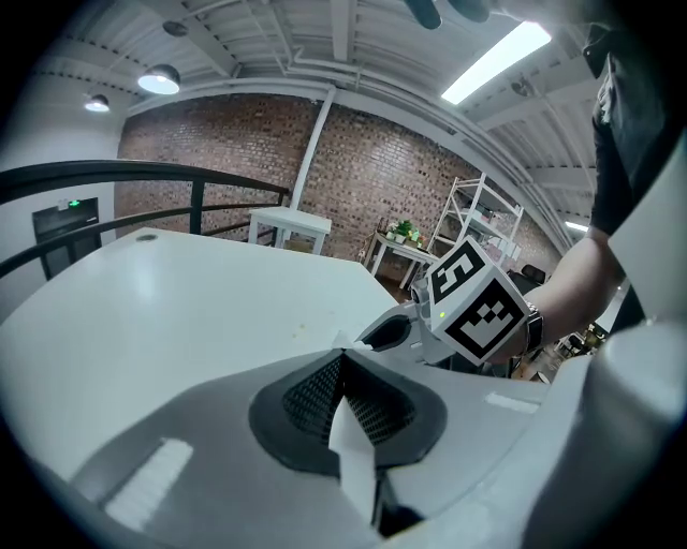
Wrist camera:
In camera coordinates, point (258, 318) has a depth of 0.222 m.
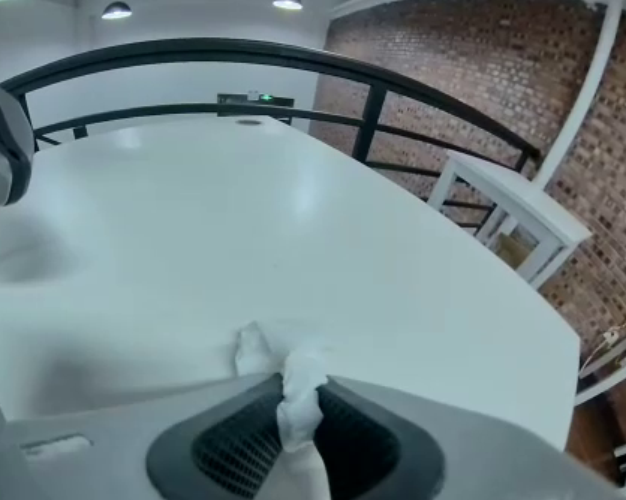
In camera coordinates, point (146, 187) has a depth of 0.224 m.
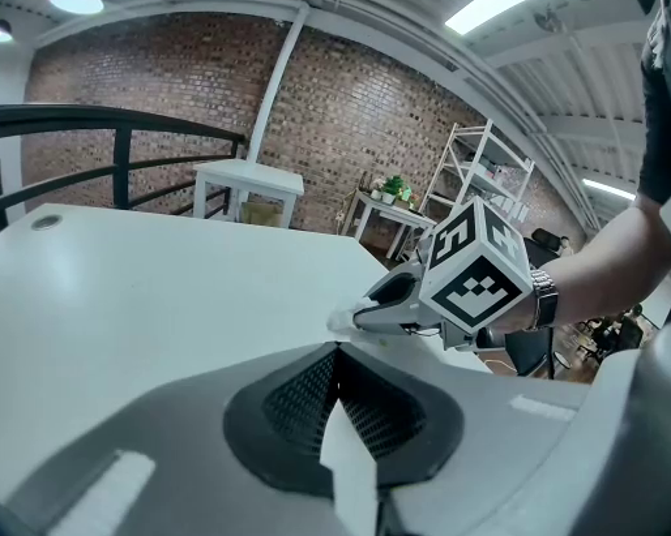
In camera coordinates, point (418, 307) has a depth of 0.187 m.
